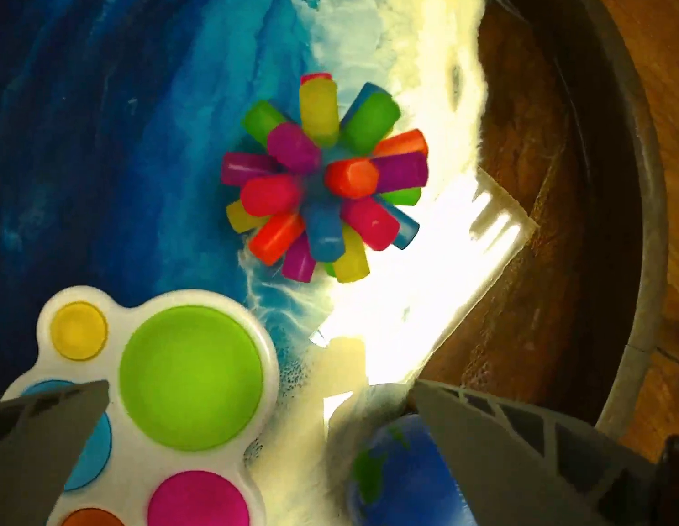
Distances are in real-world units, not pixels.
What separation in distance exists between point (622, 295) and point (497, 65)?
12.0cm

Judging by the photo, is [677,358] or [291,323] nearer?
[291,323]

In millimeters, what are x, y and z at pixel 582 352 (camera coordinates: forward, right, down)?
(199, 108, 39)

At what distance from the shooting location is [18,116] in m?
0.18

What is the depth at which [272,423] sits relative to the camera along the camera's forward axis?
0.19m

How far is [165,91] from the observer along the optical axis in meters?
0.19

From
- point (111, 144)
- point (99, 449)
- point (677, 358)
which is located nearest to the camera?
point (99, 449)

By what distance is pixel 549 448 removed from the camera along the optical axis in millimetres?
77

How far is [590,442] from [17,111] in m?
0.25

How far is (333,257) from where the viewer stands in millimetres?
139

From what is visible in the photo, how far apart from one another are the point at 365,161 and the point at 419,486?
10.1 centimetres

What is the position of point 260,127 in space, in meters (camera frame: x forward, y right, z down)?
(0.143, -0.025, -0.045)

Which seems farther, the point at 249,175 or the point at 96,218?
the point at 96,218

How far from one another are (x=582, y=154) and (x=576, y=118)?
17 millimetres

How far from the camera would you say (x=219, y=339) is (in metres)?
0.18

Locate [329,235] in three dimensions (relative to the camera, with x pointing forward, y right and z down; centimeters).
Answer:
(13.5, -0.2, -0.8)

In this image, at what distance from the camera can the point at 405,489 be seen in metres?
0.14

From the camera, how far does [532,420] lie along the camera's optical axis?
0.276ft

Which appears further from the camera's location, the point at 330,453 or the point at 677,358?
the point at 677,358

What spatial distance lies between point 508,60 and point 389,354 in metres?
0.15

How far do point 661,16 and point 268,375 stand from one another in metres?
0.32

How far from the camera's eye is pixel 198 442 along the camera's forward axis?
0.17 metres

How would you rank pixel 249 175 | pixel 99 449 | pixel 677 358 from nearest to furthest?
pixel 249 175 < pixel 99 449 < pixel 677 358
